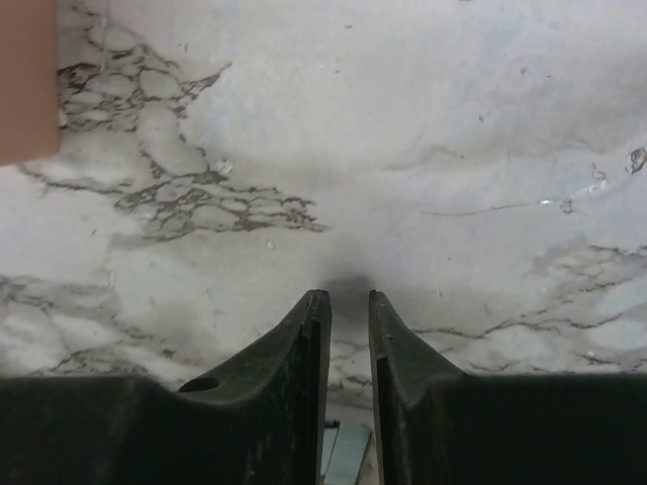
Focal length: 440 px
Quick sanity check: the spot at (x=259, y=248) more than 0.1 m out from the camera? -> Yes.
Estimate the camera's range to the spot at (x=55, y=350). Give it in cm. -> 17.5
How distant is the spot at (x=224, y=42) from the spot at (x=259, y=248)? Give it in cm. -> 6.5
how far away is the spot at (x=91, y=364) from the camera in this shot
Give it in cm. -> 17.6
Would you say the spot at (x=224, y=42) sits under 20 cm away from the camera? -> Yes.
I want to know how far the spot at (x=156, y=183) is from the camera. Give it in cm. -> 14.9
